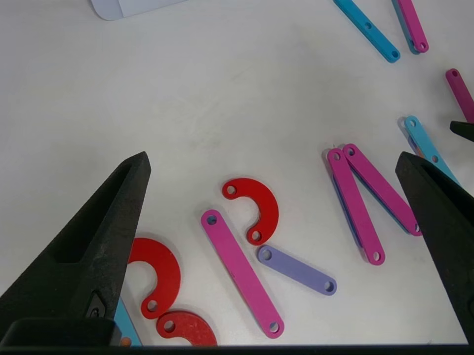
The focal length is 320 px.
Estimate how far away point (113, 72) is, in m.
0.319
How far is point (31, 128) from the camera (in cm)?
28.7
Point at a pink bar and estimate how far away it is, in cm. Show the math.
Pixel: (254, 294)
Edge pixels: (206, 211), (278, 336)
Size in the image = √((278 - 206)² + (336 - 211)²) = 144 px
Real size ≈ 13.0 cm
Depth = focal length × real size / size in the image = 320 × 13.0 / 144 = 28.9 cm
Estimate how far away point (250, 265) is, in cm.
29.3
